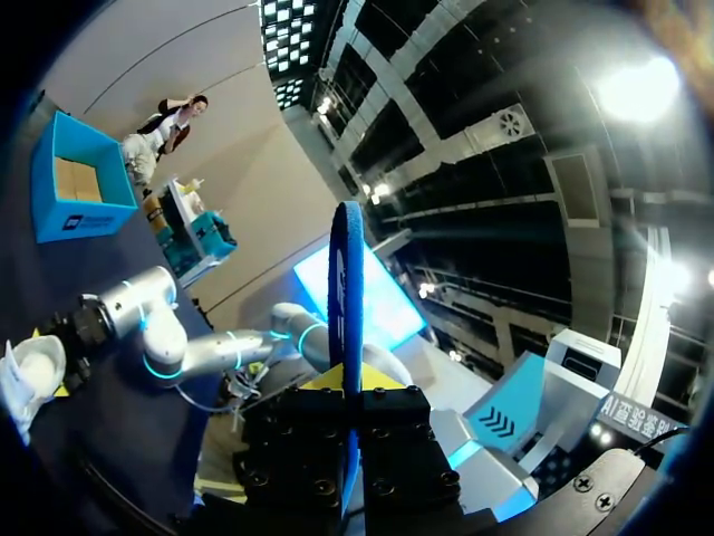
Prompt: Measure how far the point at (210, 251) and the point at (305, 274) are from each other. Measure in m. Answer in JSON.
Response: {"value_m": 0.81}

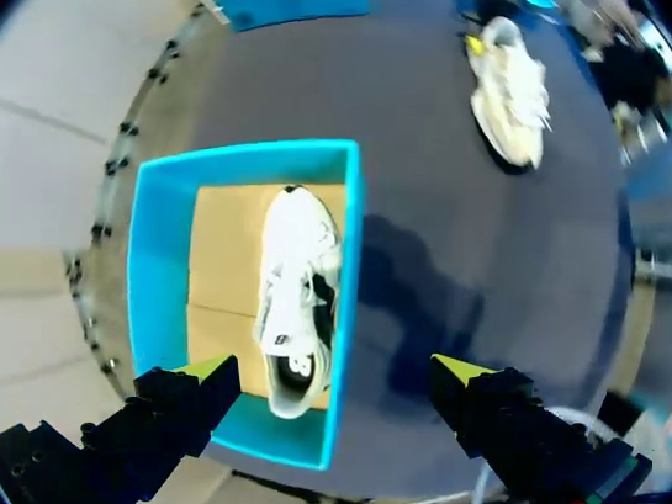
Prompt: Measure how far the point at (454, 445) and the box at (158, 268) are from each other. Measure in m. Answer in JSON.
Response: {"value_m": 0.59}

